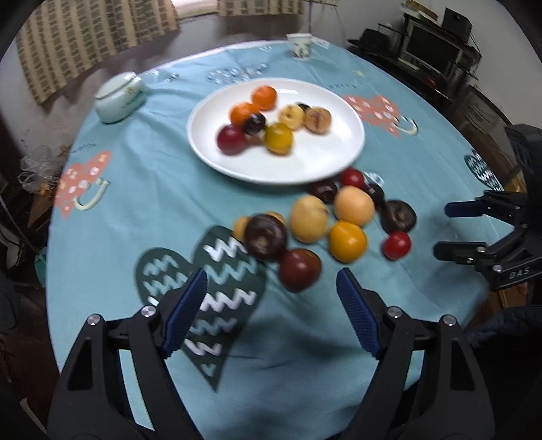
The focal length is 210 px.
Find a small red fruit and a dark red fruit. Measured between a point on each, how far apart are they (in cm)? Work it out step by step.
Small red fruit: pixel (396, 245), depth ≈ 18.4 cm
Dark red fruit: pixel (300, 268), depth ≈ 16.6 cm
Gap in the image plane ≈ 10.5 cm
Depth gap = 18.4 − 16.6 = 1.8 cm
Distance = √(gap in the image plane² + depth gap²) = √(10.5² + 1.8²) = 10.7 cm
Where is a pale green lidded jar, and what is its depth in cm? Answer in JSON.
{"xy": [118, 98], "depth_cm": 29.8}
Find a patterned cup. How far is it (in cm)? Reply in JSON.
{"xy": [300, 44], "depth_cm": 42.6}
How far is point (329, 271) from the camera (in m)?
0.20
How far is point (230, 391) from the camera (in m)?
0.14
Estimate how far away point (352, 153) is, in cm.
23.9
